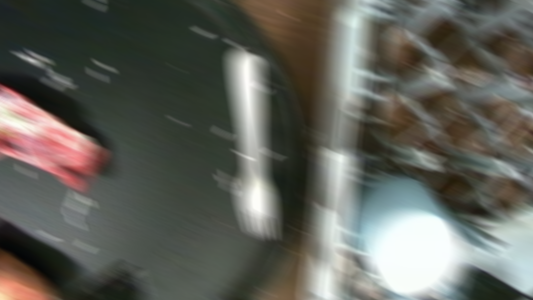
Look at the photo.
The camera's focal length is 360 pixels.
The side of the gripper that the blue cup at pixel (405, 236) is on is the right.
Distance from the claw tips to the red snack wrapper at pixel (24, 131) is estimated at 31.2 cm.
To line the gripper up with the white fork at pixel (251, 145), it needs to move 4.1 cm left.
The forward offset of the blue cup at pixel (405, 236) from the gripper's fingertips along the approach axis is 10.7 cm.
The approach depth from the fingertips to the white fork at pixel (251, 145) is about 21.0 cm.
